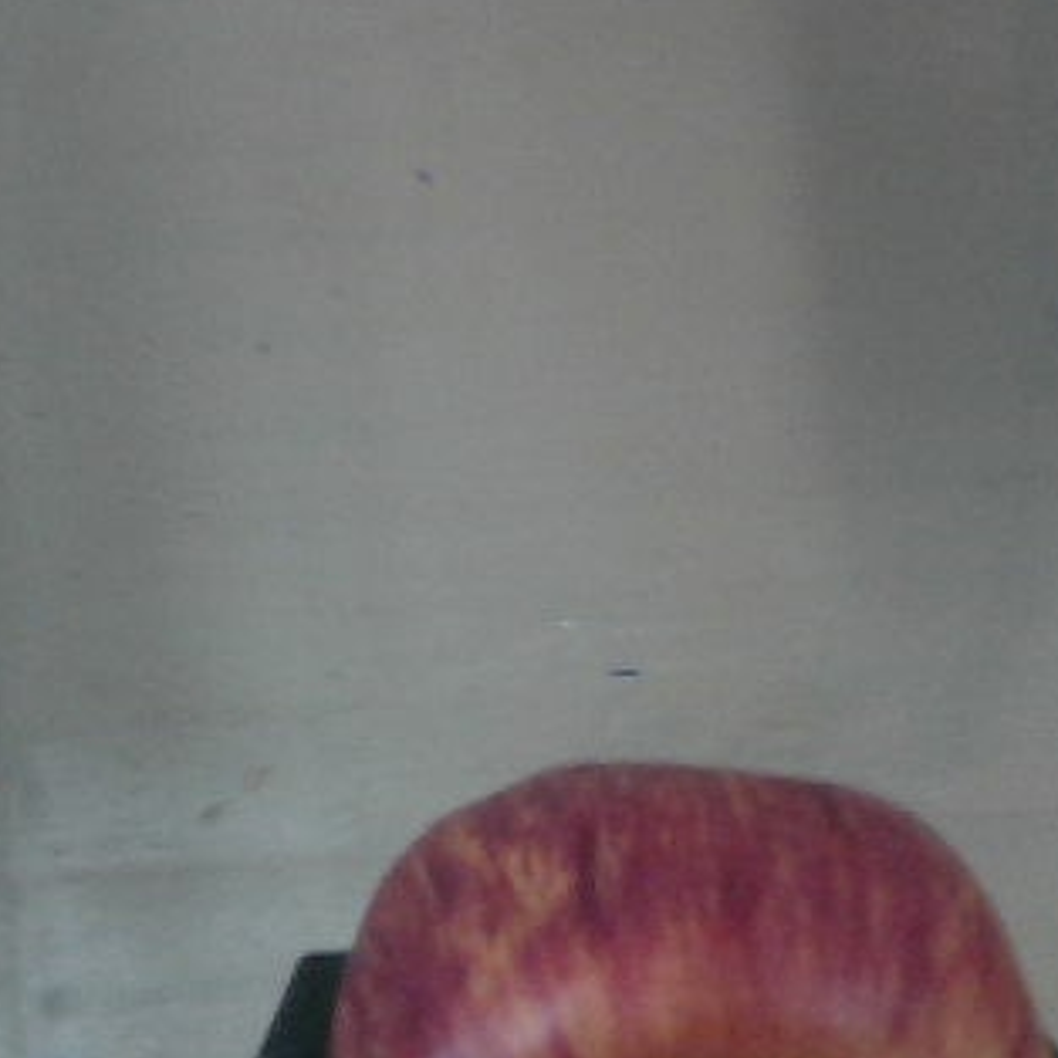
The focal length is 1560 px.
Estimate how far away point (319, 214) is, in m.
0.319
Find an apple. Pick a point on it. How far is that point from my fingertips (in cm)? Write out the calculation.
Where the fingertips would meet: pixel (640, 1043), depth ~ 16.0 cm
Apple: pixel (684, 1022), depth ~ 10.3 cm
Ahead = object depth - fingertip depth = 10.3 - 16.0 = -5.7 cm
Right of the fingertips ~ -0.1 cm
Down from the fingertips ~ -2.3 cm
Total distance = sqrt(ahead**2 + right**2 + down**2) = sqrt((-5.7)**2 + (-0.1)**2 + (-2.3)**2) = 6.1 cm
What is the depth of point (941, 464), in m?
0.328
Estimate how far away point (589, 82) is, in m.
0.319
